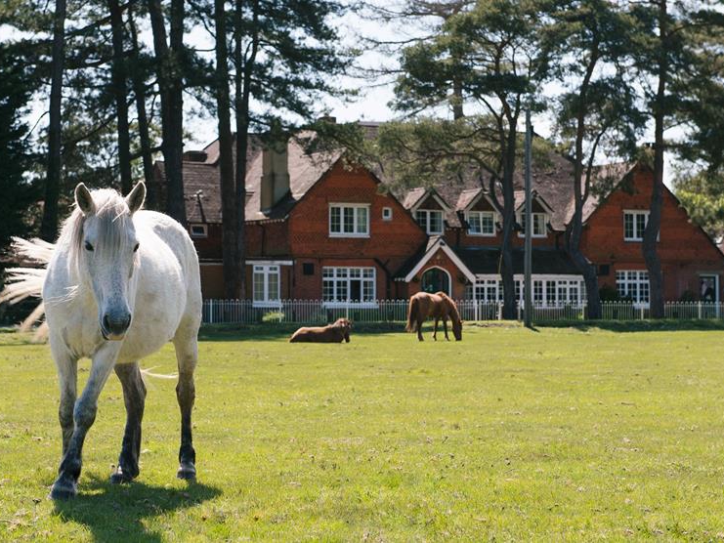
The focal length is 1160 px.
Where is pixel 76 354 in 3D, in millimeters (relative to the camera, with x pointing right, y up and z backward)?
(-2197, -636, -8877)

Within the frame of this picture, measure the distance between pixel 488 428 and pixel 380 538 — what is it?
238 inches

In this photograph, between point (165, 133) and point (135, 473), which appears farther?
point (165, 133)

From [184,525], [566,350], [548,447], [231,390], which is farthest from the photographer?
[566,350]

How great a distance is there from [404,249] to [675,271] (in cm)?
1928

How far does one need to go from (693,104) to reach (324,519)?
4870 cm

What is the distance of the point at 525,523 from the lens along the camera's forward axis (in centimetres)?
783

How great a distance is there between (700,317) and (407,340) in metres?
25.8

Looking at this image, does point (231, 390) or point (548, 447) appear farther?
point (231, 390)

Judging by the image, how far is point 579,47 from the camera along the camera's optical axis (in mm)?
51752

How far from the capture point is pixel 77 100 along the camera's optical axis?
47478 mm

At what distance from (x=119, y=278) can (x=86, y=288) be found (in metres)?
0.57

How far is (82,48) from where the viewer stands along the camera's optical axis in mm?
47637

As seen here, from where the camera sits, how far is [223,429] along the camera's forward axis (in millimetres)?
13086

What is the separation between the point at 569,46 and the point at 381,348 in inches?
942

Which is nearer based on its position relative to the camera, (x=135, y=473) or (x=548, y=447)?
(x=135, y=473)

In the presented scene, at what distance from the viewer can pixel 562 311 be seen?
5773 centimetres

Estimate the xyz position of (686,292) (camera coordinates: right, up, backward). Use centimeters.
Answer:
(1894, -123, -6811)

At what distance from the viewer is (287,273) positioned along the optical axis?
5837 centimetres

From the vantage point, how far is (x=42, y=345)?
113ft

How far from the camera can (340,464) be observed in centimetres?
1039

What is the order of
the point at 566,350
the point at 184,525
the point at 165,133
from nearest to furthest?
the point at 184,525 < the point at 566,350 < the point at 165,133

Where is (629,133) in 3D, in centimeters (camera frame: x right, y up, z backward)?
(1198, 619, -5215)
